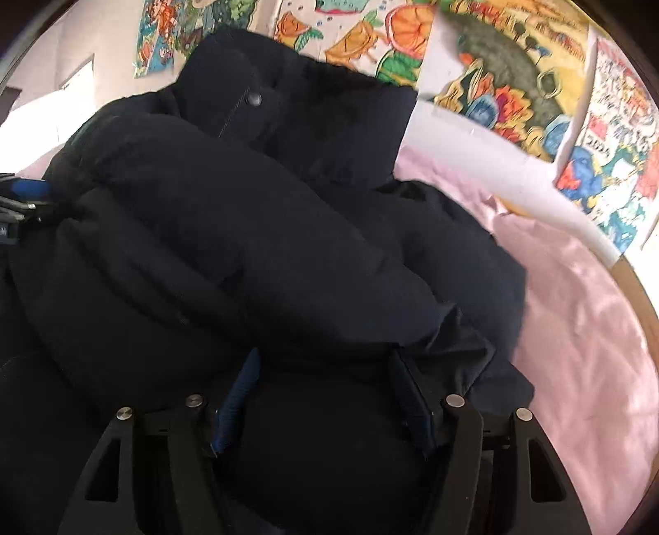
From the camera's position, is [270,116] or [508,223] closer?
[270,116]

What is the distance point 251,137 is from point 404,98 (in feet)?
0.46

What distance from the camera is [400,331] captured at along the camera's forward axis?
9.7 cm

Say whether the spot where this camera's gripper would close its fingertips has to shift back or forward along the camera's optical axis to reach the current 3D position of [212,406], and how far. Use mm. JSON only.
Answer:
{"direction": "back", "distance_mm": 66}

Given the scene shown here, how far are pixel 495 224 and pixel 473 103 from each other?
199 mm

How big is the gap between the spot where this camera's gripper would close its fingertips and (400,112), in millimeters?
196

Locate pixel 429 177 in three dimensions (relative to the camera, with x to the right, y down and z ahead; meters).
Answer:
(0.119, -0.122, 0.254)

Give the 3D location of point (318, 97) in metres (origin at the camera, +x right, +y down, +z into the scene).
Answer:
(-0.007, -0.169, 0.183)

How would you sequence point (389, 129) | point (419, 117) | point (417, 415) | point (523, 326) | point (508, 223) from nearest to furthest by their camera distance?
point (417, 415) → point (523, 326) → point (389, 129) → point (508, 223) → point (419, 117)

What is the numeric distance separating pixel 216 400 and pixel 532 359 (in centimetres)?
18.9

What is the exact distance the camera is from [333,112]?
17.3 centimetres

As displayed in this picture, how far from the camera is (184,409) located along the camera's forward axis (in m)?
0.06

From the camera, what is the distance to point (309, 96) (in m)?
0.19

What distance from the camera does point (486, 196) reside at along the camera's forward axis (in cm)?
27.4

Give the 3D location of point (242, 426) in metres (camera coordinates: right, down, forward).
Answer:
(-0.028, 0.048, 0.072)

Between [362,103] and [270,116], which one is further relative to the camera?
[270,116]

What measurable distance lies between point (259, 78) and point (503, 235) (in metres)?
0.30

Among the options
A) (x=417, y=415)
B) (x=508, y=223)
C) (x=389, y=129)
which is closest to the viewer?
(x=417, y=415)

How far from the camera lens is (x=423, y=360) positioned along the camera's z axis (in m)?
0.10

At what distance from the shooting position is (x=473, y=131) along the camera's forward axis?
10.94 inches

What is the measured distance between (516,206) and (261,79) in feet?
1.31

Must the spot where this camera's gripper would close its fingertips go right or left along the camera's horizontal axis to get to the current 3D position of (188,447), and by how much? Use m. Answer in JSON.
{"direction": "left", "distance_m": 0.037}

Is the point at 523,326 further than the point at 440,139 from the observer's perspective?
No

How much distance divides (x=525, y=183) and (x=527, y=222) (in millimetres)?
99

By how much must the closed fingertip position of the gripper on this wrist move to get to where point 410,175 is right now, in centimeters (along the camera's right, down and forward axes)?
(9.0, -15.3, 11.3)

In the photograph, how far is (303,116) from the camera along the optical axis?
0.18 metres

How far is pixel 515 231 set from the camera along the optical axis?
225mm
